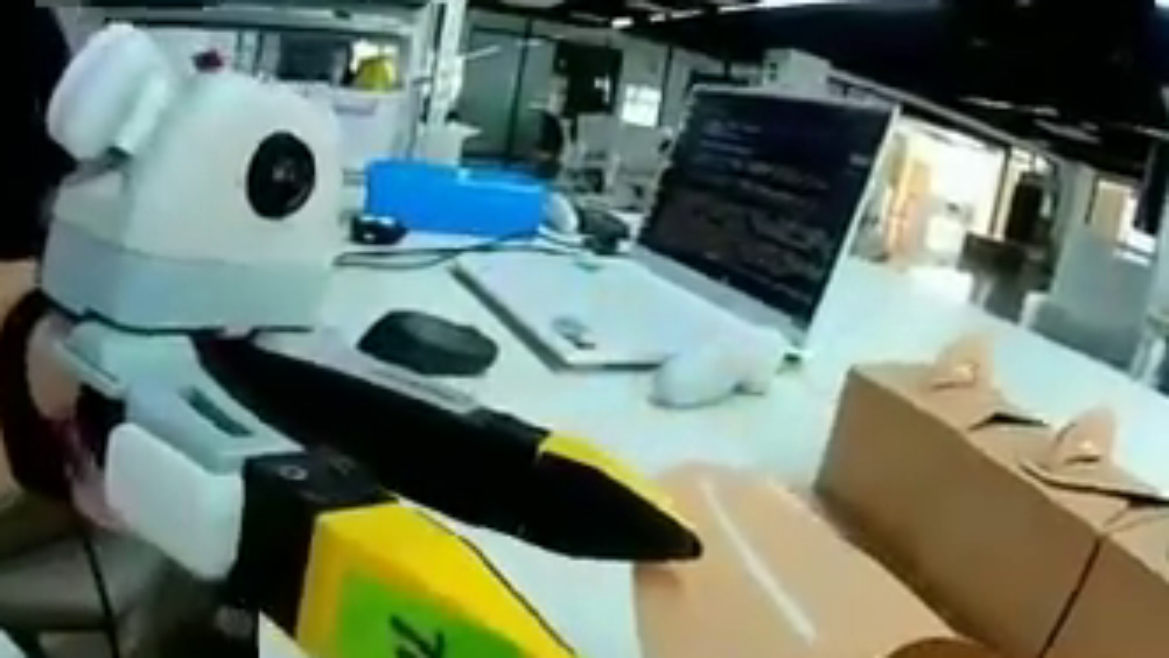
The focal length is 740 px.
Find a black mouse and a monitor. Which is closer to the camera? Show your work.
Black mouse: at (421, 341), depth ≈ 50.4 cm
Monitor: at (761, 190), depth ≈ 75.9 cm
Comparison: 50.4 < 75.9
Closer: black mouse
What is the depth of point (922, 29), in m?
4.876
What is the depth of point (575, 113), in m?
5.644
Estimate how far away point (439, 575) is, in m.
0.109
